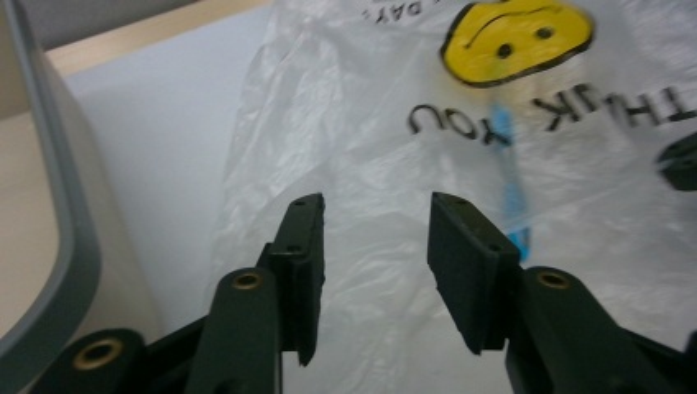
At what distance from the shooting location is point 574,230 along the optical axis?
21.3cm

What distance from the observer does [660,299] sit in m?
0.19

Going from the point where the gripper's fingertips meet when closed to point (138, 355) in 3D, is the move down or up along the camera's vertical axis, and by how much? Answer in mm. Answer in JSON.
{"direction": "down", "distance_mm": 18}

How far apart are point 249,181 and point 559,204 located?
0.654 ft

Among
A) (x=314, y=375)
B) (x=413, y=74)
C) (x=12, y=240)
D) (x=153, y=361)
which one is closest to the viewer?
(x=153, y=361)

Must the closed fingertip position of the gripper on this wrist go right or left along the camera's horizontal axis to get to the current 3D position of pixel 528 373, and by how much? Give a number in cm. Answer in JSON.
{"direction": "right", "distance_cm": 2.3}

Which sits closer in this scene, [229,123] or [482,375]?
[482,375]

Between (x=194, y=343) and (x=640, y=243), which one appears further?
(x=640, y=243)

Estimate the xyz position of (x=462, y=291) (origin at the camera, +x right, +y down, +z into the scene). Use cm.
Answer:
(2.6, 2.2, 8.2)

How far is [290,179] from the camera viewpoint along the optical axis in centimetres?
23.4

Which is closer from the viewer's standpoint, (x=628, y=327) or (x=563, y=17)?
(x=628, y=327)

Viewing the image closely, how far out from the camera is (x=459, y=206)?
94 mm

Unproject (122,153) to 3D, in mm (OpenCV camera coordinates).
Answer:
(-159, -31, 250)

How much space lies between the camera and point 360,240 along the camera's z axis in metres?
0.21

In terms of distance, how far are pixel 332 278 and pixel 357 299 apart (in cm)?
1.8

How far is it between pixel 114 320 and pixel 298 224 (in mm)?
97

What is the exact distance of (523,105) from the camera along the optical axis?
0.910ft

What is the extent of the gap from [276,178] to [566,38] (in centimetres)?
24.3

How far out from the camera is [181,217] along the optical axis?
21.8cm

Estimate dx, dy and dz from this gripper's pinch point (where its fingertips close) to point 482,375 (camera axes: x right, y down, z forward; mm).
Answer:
(53, 76, 53)

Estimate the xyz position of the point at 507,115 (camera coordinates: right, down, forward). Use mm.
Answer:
(121, -63, 271)

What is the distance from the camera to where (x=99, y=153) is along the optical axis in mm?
249

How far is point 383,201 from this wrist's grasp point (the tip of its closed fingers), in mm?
112

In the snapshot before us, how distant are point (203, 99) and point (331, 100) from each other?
10.4 centimetres

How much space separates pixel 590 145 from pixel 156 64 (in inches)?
14.08

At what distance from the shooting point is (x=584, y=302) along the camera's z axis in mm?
61

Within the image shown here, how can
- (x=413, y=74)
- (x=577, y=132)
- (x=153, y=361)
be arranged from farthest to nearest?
1. (x=413, y=74)
2. (x=577, y=132)
3. (x=153, y=361)
